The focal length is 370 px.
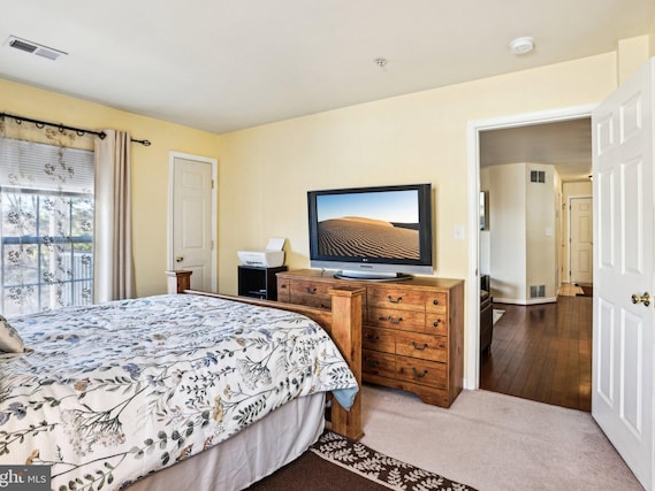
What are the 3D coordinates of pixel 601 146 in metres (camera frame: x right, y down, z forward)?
(1.72, -0.62, 2.28)

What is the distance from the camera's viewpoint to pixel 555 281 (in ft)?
21.8

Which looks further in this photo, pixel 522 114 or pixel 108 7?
pixel 522 114

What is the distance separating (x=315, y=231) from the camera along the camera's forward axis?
11.8 ft

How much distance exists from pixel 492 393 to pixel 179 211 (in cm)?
362

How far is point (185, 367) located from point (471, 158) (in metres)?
2.54

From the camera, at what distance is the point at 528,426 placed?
92.9 inches

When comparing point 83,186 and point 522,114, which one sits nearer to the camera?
point 522,114

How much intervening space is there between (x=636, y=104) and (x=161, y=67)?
2998 mm

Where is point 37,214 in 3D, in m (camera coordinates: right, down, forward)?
(-2.40, -0.26, 3.17)

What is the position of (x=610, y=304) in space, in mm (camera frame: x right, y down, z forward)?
(1687, 349, 2165)

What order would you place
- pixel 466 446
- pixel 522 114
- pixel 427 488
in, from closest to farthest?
pixel 427 488, pixel 466 446, pixel 522 114

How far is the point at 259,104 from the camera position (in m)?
3.57

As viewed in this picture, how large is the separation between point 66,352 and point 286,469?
1188 mm

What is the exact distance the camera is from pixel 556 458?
2.02 metres

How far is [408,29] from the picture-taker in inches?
87.4

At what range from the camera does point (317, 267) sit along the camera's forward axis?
3740mm

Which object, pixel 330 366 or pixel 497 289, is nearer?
pixel 330 366

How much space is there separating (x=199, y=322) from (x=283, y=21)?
178cm

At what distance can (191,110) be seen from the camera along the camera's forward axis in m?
3.77

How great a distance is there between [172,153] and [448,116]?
2.94 metres

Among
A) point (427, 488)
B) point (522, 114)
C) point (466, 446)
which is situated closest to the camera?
point (427, 488)

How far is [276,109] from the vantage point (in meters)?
3.74
